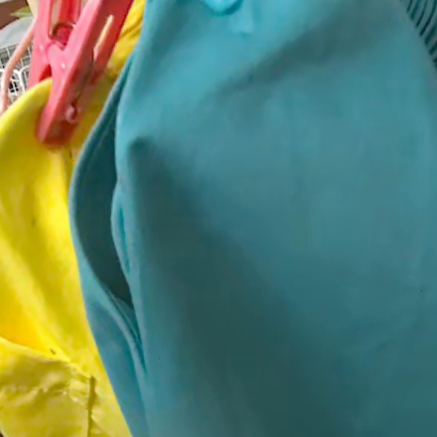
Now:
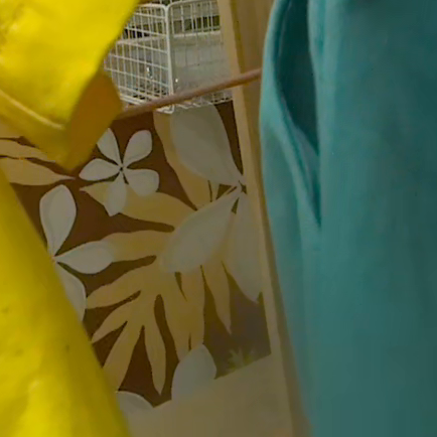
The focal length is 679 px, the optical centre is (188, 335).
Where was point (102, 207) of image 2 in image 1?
hidden
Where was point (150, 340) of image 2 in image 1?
hidden
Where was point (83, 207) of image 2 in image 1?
out of view
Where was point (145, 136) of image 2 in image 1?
hidden
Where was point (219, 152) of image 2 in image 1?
hidden
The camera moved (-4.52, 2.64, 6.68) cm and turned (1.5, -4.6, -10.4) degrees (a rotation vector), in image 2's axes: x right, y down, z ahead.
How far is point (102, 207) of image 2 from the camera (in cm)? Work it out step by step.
Same point in image 1: hidden, so can't triangulate
Depth by eye ≈ 76.5 cm
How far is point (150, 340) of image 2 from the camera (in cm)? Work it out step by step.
Same point in image 1: hidden, so can't triangulate
Depth by eye ≈ 84.2 cm
